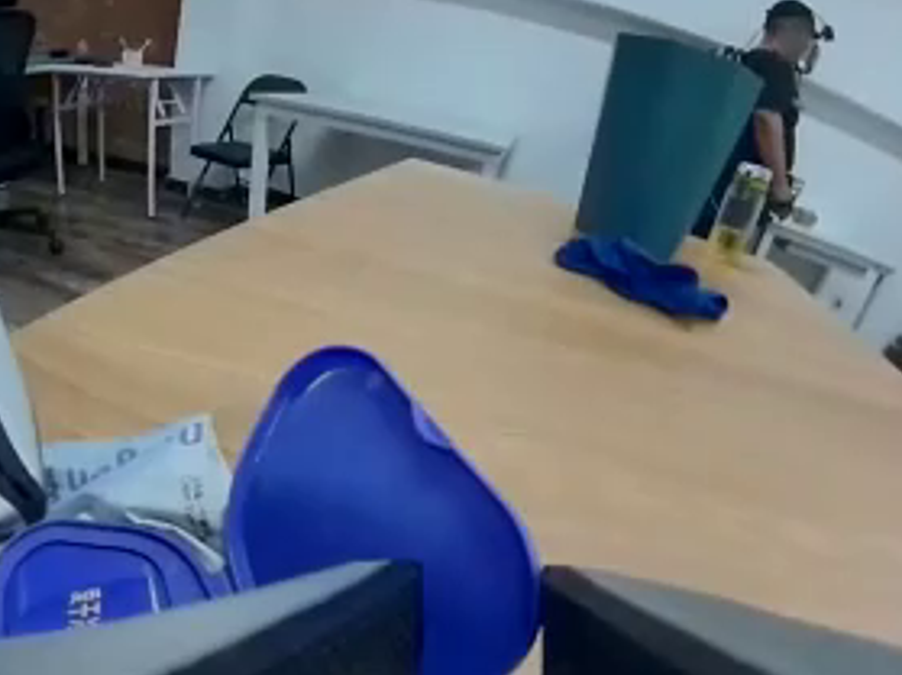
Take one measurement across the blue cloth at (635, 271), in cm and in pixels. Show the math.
True size ≈ 18.3 cm
Edges: (568, 242), (721, 310)
Apparent size = √((721 - 568)² + (310 - 242)²) = 167 px
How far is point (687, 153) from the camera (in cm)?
58.5
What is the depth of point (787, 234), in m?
2.03
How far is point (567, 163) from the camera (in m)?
2.45
